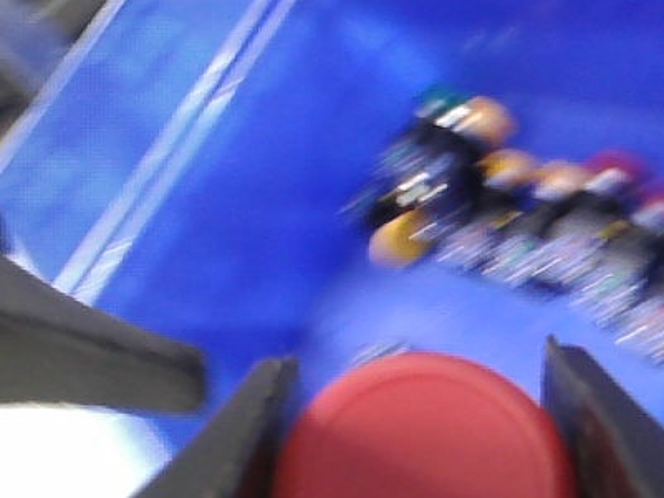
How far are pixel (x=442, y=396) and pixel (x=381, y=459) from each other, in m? Pixel (x=381, y=459) lies at a distance from pixel (x=442, y=396) of about 0.011m.
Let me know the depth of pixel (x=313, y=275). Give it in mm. In this image, the depth of pixel (x=313, y=275) is roughly 642mm.
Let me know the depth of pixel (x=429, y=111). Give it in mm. Pixel (x=429, y=111) appears at a camera distance of 621mm.
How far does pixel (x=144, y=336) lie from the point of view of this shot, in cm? Measured from the camera, pixel (x=144, y=336) is 20.5cm away.
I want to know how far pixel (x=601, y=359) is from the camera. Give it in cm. Seen from the camera, pixel (x=601, y=359) lies at a depth of 44.4cm.
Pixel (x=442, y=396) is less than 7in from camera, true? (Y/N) Y
